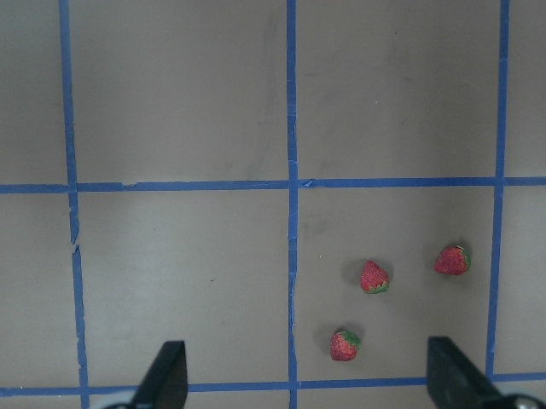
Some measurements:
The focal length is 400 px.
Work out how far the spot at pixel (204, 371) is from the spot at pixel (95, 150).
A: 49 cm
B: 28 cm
B: 28 cm
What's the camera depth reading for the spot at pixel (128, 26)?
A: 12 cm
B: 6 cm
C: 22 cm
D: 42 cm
D: 42 cm
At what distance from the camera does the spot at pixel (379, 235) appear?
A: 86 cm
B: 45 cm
B: 45 cm
